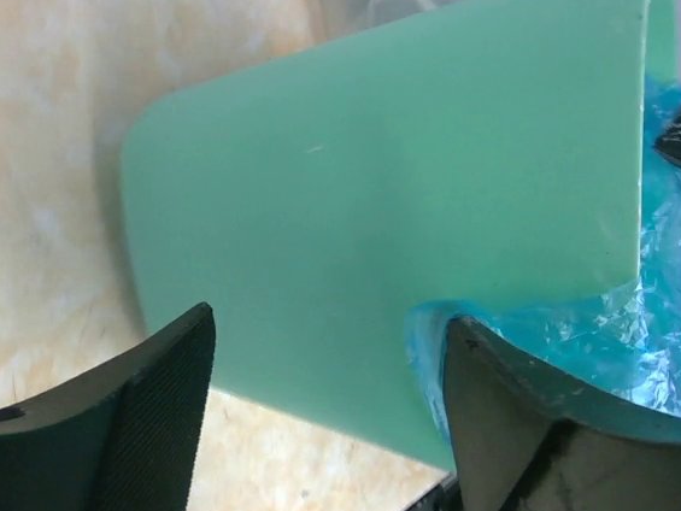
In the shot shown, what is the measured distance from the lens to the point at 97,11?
1.007 feet

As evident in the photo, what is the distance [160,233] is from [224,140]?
6.5 centimetres

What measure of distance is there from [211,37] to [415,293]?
0.287 m

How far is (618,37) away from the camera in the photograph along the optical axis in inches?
5.24

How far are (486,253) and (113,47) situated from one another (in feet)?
0.901

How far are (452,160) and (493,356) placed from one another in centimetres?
7.3

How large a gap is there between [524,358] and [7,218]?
0.271 metres

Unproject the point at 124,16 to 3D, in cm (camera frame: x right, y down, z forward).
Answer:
(-13.7, -15.1, 32.2)

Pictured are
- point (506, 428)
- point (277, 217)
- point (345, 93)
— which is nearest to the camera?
point (506, 428)

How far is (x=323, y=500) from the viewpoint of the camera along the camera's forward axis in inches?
17.86

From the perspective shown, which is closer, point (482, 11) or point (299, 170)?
point (482, 11)

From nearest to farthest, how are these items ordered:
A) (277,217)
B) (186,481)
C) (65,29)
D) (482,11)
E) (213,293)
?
(186,481), (482,11), (277,217), (213,293), (65,29)

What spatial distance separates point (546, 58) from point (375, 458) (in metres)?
0.451

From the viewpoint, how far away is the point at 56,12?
288mm

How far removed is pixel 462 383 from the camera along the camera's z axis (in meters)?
0.121

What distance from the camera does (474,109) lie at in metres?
0.154

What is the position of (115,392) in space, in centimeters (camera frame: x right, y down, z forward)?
(-3.6, 2.2, 8.3)

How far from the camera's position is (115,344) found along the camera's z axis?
31.2 cm

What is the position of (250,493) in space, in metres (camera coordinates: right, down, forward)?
(-0.068, 0.179, 0.390)

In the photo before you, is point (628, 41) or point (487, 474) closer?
point (487, 474)

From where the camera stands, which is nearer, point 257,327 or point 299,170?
point 299,170

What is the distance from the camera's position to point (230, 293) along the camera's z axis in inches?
9.09

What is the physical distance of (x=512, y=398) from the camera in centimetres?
8.7
